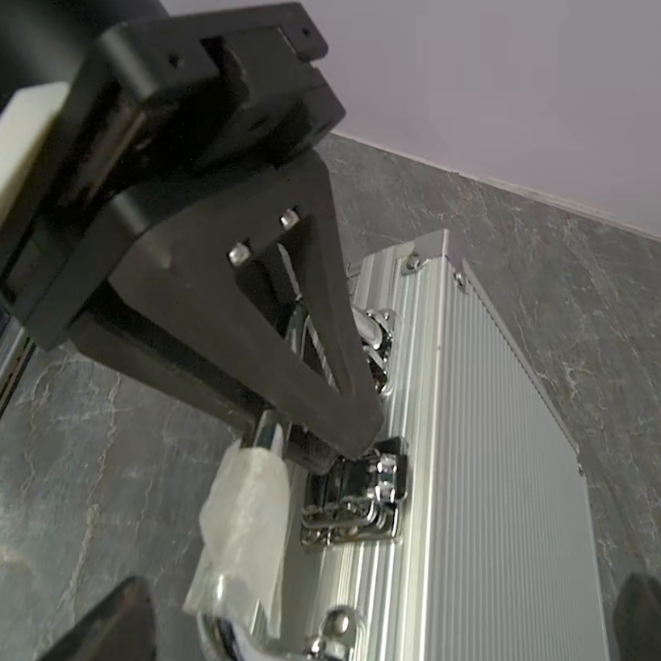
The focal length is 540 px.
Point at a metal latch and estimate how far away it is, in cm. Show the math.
Location: (353, 500)
Edge pixels: (304, 498), (407, 485)
Size in pixels = sqrt((407 - 304)^2 + (498 - 485)^2) = 104 px
Physical size: about 3.0 cm
Depth = focal length * physical size / size in pixels = 540 * 3.0 / 104 = 15.6 cm
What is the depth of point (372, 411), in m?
0.158
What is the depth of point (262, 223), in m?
0.137
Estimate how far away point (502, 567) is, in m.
0.180
